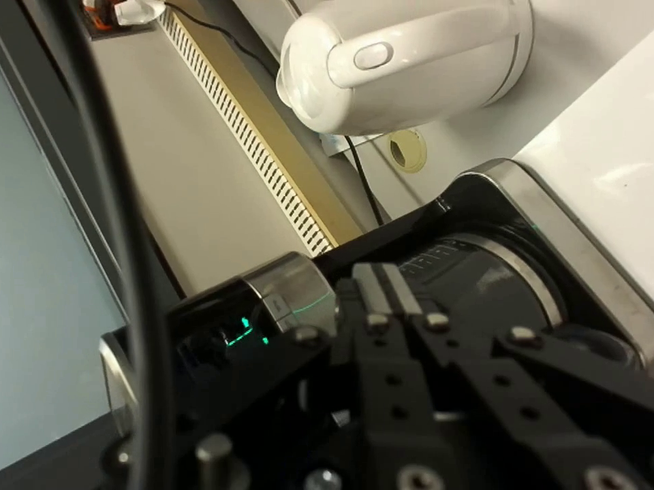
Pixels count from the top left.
Operator: I want to know how far the small rectangle at pixel 277,303 is from the camera.
Robot: About 29.4 cm
Operator: I want to know how far the point at 477,282 is from the camera.
Robot: About 37.4 cm
Operator: I want to know how far the point at 642,254 is from the camera.
Robot: About 38.3 cm
Operator: I want to know how far the point at 232,178 is from the camera.
Robot: About 75.9 cm
Operator: I want to know how far the point at 35,199 is from the camera.
Robot: About 76.6 cm
Operator: I want to know how far the point at 538,321 is from the camera.
Robot: About 36.8 cm
Operator: How far away does the point at 219,465 sit from the point where this was shot?
Robot: About 8.3 cm
Operator: how far is it the small rectangle at pixel 277,303 to the point at 330,447
Robot: About 20.4 cm
